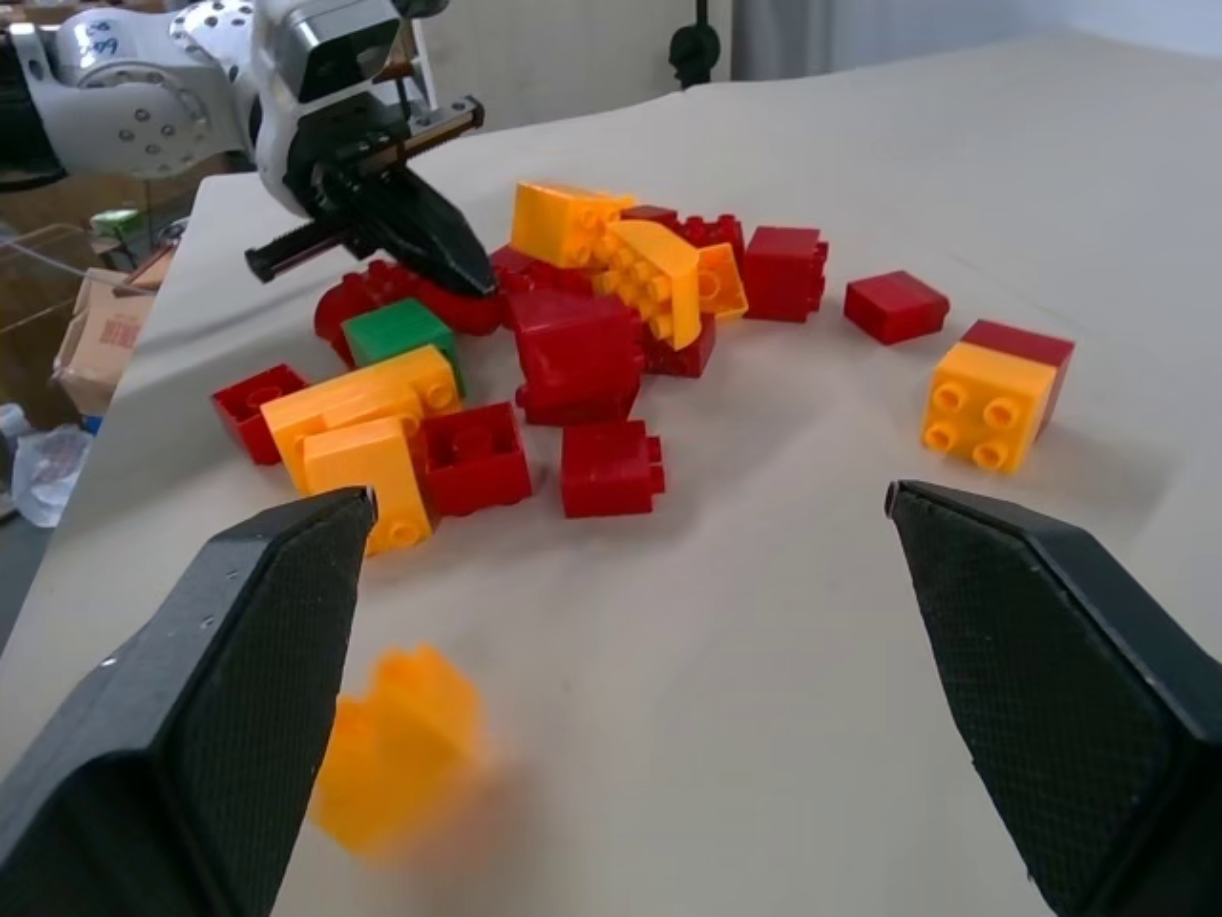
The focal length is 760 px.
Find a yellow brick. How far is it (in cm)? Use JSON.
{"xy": [986, 392], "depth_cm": 22.7}
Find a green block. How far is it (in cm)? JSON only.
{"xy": [405, 325], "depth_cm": 28.3}
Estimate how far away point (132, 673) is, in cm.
6.0
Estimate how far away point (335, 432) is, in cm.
22.6
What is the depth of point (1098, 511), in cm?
22.1
